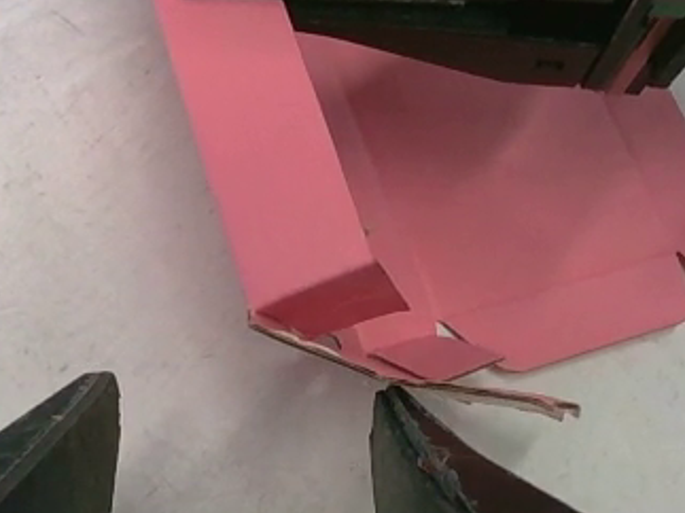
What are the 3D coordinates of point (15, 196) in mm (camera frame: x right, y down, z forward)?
(-83, -15, 207)

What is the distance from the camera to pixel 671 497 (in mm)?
219

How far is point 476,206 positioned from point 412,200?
0.061 ft

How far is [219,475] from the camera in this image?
0.622ft

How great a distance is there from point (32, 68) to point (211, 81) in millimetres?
99

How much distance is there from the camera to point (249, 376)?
203 mm

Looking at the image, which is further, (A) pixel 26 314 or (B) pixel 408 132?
(B) pixel 408 132

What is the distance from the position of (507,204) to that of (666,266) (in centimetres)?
5.0

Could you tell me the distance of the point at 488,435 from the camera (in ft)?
0.699

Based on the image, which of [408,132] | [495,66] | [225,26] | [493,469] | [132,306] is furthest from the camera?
[408,132]

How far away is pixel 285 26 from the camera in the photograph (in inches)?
6.00

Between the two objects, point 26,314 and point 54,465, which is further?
point 26,314

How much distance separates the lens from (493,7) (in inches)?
6.59

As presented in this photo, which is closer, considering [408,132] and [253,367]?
[253,367]

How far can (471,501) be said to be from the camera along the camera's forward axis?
9.0 centimetres

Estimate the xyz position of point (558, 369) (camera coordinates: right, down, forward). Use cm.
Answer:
(5.7, 3.1, 22.7)

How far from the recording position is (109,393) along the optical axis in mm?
143

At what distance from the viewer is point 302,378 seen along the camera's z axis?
20.6 centimetres

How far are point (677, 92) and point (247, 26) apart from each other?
18.6 cm

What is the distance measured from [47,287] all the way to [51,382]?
0.081ft

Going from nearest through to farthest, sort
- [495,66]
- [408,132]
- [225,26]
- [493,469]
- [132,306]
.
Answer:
1. [493,469]
2. [225,26]
3. [495,66]
4. [132,306]
5. [408,132]

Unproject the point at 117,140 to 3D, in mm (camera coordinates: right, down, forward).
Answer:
(-61, -31, 223)

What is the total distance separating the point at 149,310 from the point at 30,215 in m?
0.039
